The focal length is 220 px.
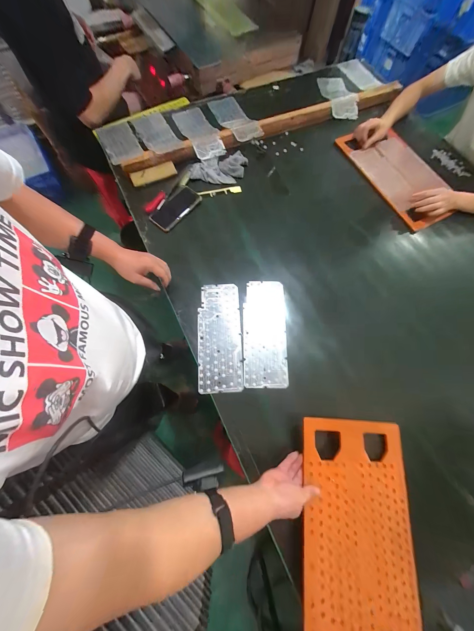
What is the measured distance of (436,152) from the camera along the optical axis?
0.807m

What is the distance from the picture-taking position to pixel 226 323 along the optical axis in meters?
0.582

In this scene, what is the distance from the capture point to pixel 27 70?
81.9cm

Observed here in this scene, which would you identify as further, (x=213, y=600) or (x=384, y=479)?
(x=213, y=600)

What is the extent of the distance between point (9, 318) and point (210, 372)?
392 mm

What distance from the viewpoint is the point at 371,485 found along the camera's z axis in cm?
46.2

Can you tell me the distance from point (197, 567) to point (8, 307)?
37.7cm

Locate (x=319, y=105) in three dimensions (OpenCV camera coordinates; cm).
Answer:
(30.5, -77.9, 81.8)

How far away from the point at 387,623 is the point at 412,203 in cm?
100.5

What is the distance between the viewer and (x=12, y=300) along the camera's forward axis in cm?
21.6

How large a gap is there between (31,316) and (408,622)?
2.619ft

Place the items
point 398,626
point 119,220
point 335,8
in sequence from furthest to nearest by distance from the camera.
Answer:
point 119,220
point 335,8
point 398,626

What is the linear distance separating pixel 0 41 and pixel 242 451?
1838 millimetres

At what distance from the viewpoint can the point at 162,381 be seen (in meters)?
1.186

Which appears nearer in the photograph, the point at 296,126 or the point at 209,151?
the point at 209,151

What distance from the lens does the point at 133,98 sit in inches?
51.65

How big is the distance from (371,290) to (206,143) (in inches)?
28.48

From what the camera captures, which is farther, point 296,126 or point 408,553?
point 296,126

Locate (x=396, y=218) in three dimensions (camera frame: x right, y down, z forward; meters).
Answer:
(0.514, -0.312, 0.709)

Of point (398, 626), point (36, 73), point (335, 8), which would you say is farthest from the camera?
point (335, 8)

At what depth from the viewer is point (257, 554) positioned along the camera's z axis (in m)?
0.919

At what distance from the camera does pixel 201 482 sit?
356 millimetres

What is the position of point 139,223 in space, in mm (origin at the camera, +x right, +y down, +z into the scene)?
(-291, -276, 657)
